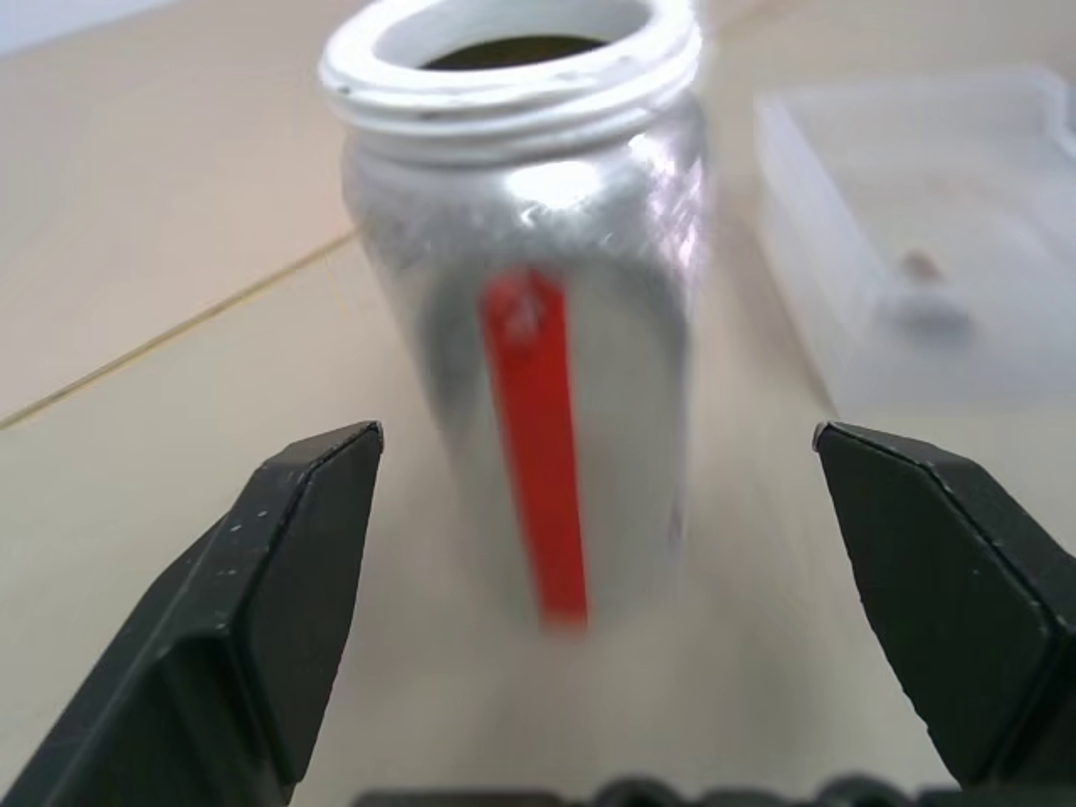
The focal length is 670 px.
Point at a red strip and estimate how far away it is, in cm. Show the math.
Location: (535, 446)
Edge pixels: (505, 451), (573, 445)
Apparent size = sqrt((573 - 505)**2 + (451 - 445)**2) = 68 px
Real size ~ 1.0 cm
Depth = focal length * real size / apparent size = 670 * 1.0 / 68 = 9.9 cm
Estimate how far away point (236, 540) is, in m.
0.066
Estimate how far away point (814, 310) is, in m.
0.194
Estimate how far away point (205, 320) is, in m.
0.216
